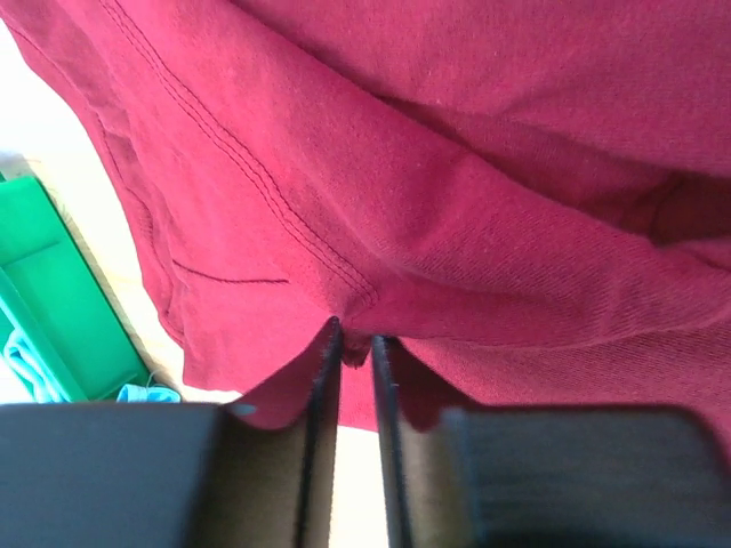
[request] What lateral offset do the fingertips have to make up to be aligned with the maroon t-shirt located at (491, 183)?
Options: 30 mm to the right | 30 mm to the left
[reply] 30 mm to the right
